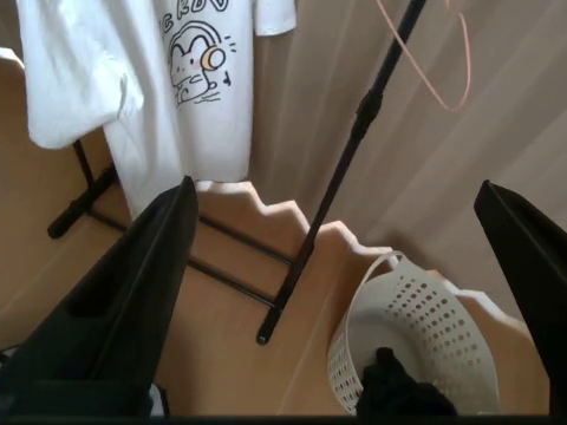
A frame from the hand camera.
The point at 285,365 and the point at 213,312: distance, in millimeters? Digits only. 270
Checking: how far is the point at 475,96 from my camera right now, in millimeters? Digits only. 790
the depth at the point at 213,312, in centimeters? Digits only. 118.0
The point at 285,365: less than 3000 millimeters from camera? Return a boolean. True
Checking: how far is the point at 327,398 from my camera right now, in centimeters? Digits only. 110.4
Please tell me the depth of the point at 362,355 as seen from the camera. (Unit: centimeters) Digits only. 116.7
